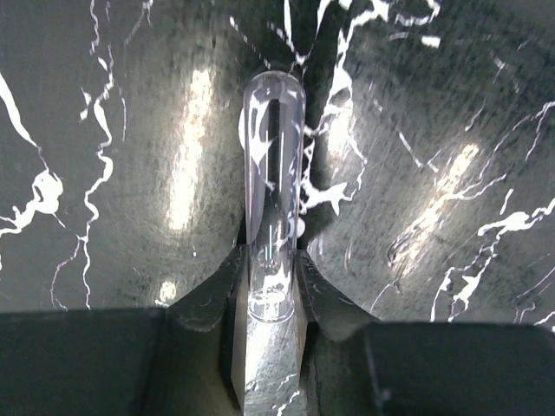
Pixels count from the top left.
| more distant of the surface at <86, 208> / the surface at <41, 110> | The surface at <86, 208> |
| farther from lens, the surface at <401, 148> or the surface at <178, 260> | The surface at <178, 260> |
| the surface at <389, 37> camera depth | 107mm |
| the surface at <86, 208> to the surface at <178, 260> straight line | 44mm |
